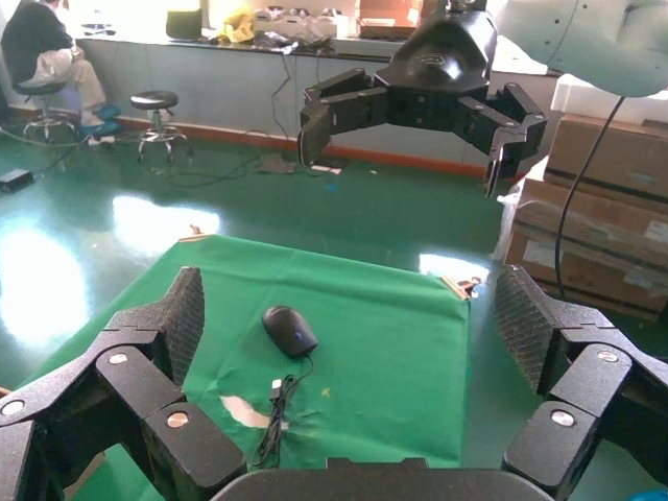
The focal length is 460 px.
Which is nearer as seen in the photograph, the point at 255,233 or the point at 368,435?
the point at 368,435

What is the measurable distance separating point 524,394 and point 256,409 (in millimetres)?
1172

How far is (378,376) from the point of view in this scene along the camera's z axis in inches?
24.83

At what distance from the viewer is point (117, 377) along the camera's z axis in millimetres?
97

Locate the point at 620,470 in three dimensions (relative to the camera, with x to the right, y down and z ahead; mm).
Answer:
(697, 536, 1108)

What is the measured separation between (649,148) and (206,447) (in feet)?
5.78

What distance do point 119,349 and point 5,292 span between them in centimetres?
204.4

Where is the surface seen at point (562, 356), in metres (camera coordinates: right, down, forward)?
(0.058, 0.027, 0.117)

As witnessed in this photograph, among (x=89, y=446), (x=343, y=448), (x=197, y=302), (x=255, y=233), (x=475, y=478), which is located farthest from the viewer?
(x=255, y=233)

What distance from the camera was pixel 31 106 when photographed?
3436 millimetres

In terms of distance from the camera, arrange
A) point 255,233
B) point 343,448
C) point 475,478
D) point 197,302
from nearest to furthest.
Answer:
1. point 475,478
2. point 197,302
3. point 343,448
4. point 255,233

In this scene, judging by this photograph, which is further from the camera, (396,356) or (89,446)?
(396,356)

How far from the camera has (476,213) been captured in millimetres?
2451

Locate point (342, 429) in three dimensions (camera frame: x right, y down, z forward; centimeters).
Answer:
(1.0, 22.2, 55.9)

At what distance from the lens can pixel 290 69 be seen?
2.85 metres

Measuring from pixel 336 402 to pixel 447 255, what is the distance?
63.39 inches

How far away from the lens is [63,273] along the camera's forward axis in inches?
73.06

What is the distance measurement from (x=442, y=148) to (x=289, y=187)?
0.99 m

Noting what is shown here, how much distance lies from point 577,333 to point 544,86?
2.51 metres

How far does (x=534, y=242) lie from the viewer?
1.74 meters

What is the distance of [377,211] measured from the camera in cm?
241.2

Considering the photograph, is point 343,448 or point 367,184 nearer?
point 343,448

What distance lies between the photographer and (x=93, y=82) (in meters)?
3.14
